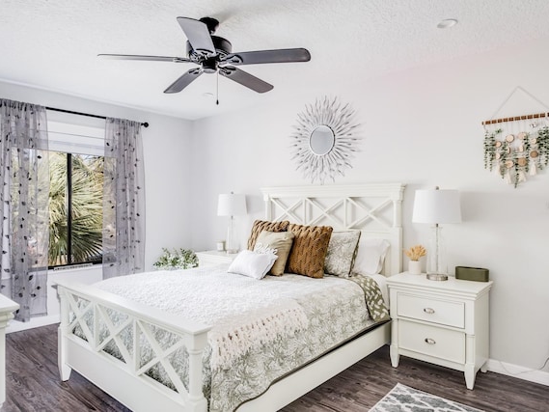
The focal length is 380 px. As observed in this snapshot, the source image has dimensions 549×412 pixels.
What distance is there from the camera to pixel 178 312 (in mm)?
2320

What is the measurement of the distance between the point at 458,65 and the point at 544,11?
82 cm

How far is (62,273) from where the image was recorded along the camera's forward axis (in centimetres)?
447

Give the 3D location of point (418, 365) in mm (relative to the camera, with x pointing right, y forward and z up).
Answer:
(1203, 3207, -1332)

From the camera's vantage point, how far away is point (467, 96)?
324 centimetres

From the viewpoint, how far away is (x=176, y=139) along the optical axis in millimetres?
5537

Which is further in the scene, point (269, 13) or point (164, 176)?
point (164, 176)

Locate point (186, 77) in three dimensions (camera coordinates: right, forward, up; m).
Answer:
(-0.64, 2.77, 0.93)

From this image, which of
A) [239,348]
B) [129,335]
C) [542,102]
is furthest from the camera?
[542,102]

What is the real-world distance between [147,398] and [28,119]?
3.35 metres

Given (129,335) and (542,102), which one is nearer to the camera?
(129,335)

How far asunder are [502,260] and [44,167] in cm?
454

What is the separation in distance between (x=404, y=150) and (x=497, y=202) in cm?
91

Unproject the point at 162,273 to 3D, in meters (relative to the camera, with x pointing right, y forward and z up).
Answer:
(-1.01, 3.45, -0.61)

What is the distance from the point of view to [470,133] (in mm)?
3229

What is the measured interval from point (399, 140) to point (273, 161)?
1599 millimetres

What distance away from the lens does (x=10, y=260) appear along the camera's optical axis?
3.90 m

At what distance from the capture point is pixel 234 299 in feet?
8.34

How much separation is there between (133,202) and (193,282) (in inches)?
89.4

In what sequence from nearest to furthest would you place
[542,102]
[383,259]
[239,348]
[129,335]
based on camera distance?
[239,348] → [129,335] → [542,102] → [383,259]

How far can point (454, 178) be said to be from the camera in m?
3.31

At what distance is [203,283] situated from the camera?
9.99 feet

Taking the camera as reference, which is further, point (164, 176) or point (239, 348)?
point (164, 176)
